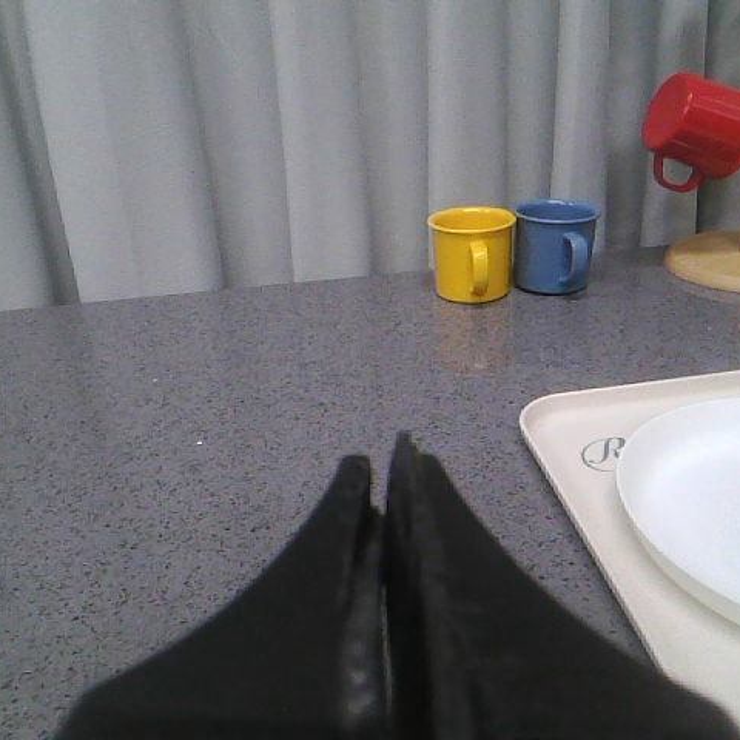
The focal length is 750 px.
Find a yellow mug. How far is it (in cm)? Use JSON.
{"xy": [472, 235], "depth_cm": 62.6}
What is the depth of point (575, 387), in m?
0.51
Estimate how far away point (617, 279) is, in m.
0.70
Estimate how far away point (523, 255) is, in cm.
66.8
